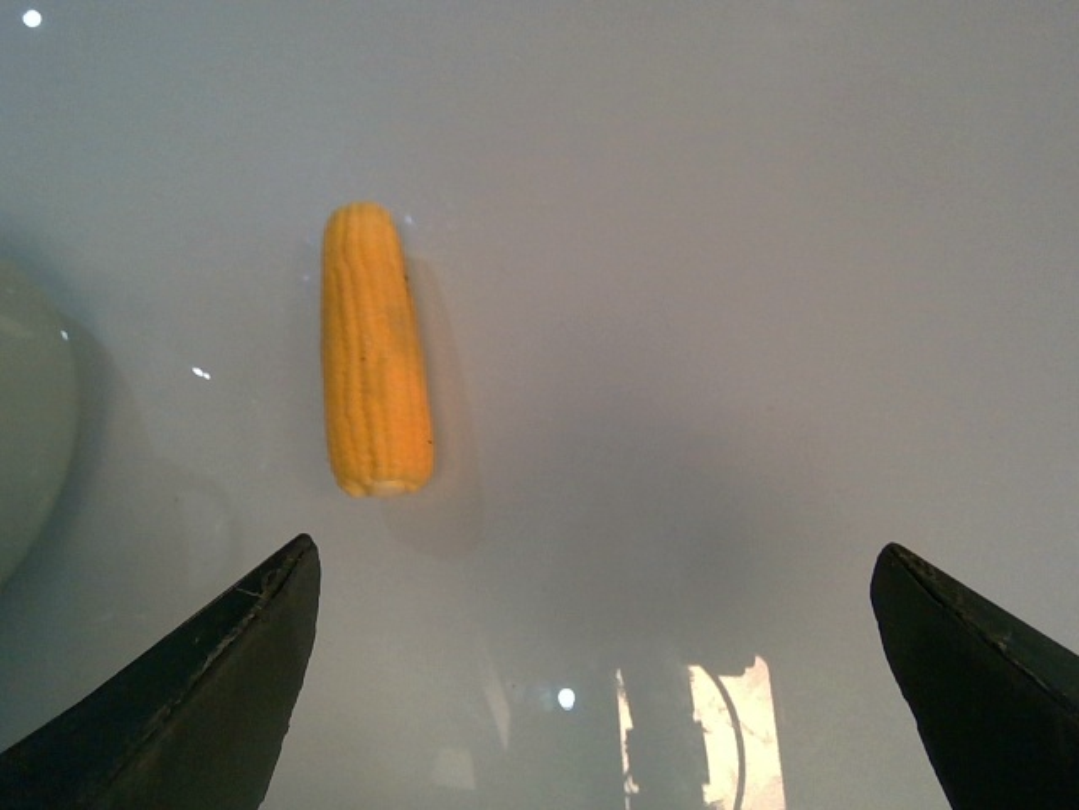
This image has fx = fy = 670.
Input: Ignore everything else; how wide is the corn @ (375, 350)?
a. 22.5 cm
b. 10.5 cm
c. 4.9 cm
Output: c
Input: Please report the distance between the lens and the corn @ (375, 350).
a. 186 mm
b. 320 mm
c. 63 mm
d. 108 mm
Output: b
